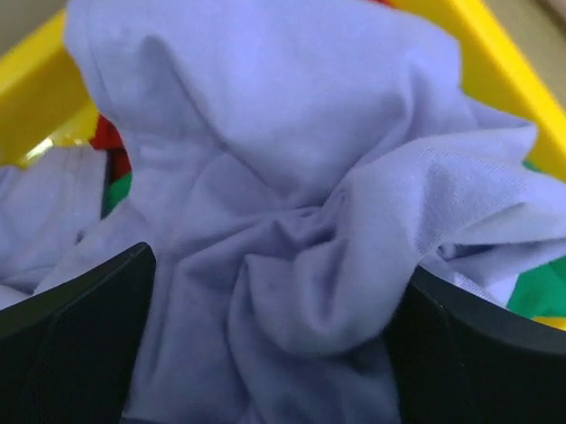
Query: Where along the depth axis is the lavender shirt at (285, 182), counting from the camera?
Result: 0.134 meters
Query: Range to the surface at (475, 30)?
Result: 0.183 meters
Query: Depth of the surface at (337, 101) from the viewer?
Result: 0.130 meters
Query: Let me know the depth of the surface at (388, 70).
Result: 0.128 meters
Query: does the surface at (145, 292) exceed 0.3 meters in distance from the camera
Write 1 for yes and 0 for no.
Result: 0
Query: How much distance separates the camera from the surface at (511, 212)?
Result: 0.110 meters
